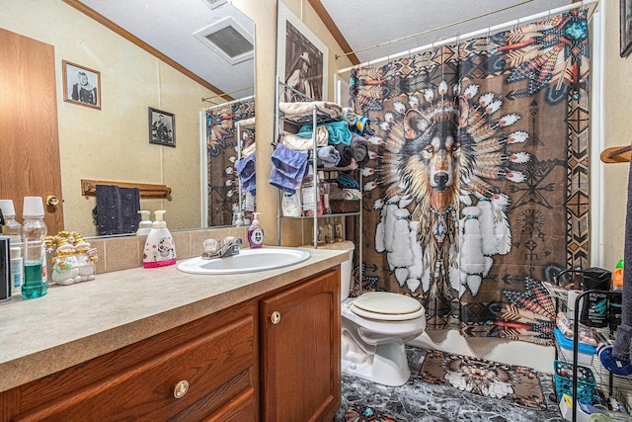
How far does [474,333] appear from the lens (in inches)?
70.9

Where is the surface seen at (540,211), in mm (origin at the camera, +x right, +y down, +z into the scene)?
(1319, 0, 1672)

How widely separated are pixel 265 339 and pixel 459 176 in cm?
159

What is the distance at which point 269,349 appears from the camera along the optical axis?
85cm

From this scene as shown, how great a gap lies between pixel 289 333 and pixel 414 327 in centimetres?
88

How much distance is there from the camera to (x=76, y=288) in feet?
2.50

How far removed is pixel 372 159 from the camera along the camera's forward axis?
2105mm

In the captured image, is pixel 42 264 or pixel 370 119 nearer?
pixel 42 264

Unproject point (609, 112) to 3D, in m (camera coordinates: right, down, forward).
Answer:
(1.49, -0.50, 1.44)

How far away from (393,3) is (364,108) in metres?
0.69

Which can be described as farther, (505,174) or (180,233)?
(505,174)

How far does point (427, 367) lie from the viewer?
1.81 m

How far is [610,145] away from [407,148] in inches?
40.1

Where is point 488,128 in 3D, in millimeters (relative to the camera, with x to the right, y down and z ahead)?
(1069, -508, 1767)

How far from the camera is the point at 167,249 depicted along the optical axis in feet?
3.39

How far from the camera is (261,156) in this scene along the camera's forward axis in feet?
5.21

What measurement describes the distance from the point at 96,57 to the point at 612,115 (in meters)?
2.24

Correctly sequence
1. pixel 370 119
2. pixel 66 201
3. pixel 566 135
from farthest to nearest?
pixel 370 119 > pixel 566 135 > pixel 66 201

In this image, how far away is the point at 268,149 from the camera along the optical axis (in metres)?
1.63

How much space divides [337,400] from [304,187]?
108cm

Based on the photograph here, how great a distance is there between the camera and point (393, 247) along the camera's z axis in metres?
2.06

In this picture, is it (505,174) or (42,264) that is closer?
(42,264)

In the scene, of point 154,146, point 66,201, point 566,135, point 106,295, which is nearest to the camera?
point 106,295
